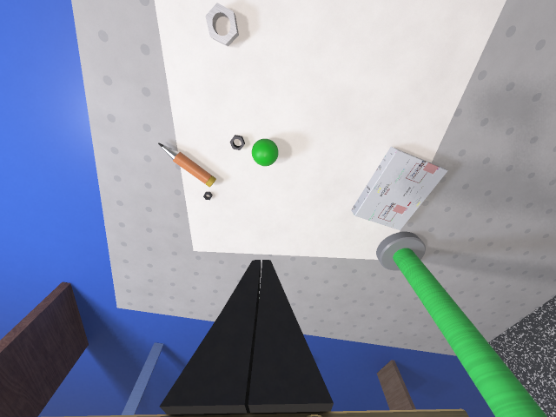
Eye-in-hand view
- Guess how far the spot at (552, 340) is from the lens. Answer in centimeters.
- 52.2 centimetres
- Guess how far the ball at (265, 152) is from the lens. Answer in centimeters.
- 29.5 centimetres
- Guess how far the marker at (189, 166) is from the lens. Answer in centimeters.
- 32.5 centimetres
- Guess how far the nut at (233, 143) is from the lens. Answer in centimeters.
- 31.9 centimetres
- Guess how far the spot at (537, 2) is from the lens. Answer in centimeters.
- 25.1 centimetres
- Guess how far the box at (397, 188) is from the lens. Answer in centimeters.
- 34.8 centimetres
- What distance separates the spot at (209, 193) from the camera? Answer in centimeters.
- 36.3 centimetres
